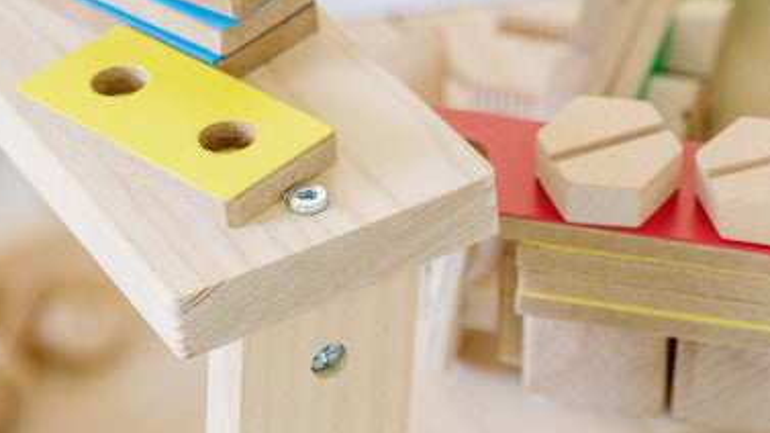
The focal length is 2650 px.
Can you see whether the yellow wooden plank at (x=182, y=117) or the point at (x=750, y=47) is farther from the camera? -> The point at (x=750, y=47).
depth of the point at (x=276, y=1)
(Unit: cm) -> 69.0 centimetres.
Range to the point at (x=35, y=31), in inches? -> 27.7 inches.
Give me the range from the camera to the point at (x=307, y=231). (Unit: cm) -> 63.8 centimetres.
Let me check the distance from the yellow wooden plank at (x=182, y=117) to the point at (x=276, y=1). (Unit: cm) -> 4.6 centimetres.
